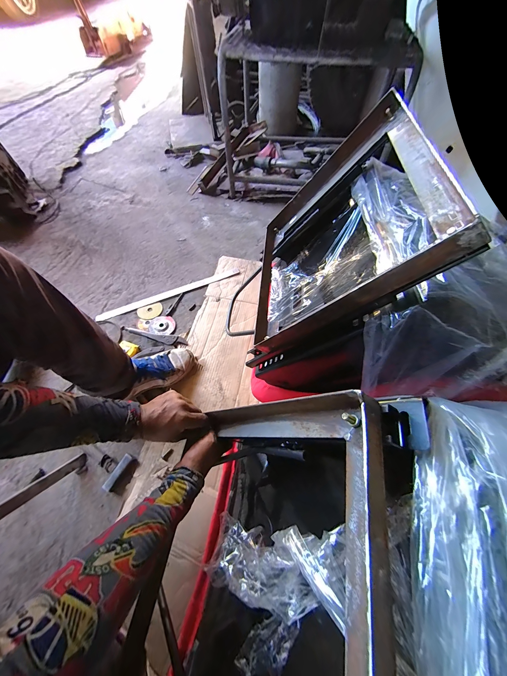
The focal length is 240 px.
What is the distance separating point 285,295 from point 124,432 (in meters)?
0.51

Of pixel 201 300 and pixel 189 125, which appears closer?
pixel 201 300

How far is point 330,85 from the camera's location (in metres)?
1.44

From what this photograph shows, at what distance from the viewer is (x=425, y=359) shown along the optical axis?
1.337ft

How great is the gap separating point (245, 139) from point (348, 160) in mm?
996

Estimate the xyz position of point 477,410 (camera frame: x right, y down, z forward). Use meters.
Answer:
(0.256, 0.083, 0.273)

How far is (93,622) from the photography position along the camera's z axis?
214 millimetres

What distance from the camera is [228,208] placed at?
1.15 metres

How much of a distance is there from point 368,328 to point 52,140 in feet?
7.21

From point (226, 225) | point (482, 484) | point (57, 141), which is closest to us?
point (482, 484)

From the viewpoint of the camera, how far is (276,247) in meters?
0.68

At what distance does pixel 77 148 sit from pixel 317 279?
6.012ft

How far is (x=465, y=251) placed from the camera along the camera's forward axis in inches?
10.30

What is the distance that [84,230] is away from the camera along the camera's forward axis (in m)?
1.05

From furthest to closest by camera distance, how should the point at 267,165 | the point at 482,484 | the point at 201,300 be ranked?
the point at 267,165 > the point at 201,300 > the point at 482,484

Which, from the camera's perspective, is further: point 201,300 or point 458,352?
point 201,300

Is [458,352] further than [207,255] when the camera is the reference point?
No

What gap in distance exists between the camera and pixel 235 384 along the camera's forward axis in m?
0.69

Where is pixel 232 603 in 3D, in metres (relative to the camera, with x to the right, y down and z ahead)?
(-0.043, 0.548, 0.494)

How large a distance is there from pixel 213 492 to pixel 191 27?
221.8cm

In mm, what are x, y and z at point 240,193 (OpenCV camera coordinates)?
(-63, -722, 1194)

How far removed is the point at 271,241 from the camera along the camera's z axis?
657mm

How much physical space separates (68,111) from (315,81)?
5.669 feet
